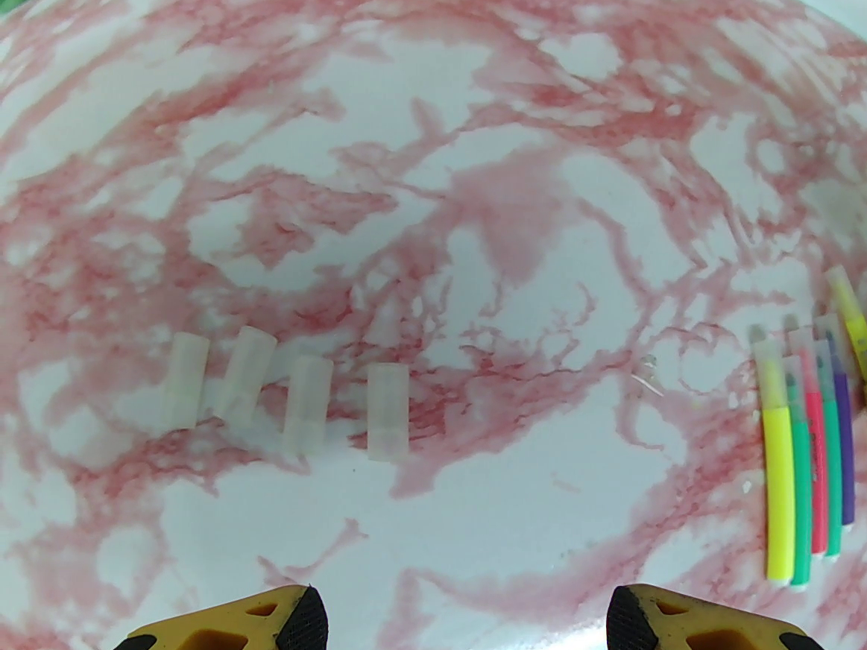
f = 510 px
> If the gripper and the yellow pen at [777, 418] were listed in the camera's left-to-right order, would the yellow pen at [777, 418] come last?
Yes.
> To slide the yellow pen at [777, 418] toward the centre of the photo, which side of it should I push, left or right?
Right.
